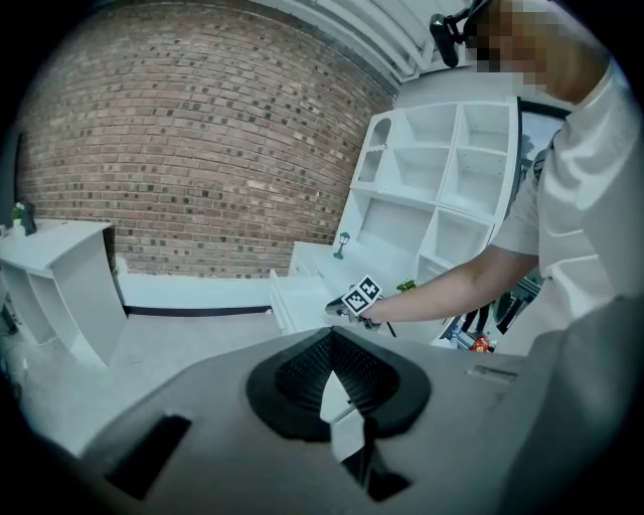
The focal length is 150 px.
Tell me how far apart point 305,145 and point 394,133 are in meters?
0.65

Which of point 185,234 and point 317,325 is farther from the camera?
point 185,234

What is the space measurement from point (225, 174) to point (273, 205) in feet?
1.29

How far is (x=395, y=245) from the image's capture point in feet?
3.78

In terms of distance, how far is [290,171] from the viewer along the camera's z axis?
1.01 metres

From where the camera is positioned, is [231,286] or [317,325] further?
[231,286]

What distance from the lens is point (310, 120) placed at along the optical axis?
898 millimetres

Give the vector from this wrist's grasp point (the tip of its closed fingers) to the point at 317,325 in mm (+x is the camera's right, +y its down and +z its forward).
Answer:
(-41, 242, 491)

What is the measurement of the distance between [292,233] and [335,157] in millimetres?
737

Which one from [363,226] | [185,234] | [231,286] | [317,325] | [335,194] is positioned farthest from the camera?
[363,226]

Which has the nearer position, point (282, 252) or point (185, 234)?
point (185, 234)

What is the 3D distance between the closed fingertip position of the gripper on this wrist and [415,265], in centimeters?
80.1

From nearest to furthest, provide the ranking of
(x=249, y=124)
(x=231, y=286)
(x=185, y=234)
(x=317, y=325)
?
1. (x=317, y=325)
2. (x=249, y=124)
3. (x=185, y=234)
4. (x=231, y=286)

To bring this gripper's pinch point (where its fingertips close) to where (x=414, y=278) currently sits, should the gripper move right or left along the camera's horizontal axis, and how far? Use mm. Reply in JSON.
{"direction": "right", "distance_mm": 508}

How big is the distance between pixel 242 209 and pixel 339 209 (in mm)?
831

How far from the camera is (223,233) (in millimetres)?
963

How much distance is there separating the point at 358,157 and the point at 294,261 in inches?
42.58

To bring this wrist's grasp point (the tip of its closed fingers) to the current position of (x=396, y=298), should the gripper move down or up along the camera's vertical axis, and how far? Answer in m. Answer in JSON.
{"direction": "down", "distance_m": 0.056}

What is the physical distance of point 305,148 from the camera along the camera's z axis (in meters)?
0.99

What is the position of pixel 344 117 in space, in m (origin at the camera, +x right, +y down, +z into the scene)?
(0.158, -1.143, 0.993)

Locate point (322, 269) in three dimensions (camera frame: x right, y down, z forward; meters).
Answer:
(-0.017, 0.079, 0.857)

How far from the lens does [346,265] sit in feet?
3.29

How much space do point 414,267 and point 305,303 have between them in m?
0.61

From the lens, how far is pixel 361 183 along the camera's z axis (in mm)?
1068

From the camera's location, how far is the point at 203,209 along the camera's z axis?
0.83 m

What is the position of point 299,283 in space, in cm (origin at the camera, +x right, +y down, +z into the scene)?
(-13.7, 14.7, 78.0)

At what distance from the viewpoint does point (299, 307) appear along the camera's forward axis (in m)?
0.67
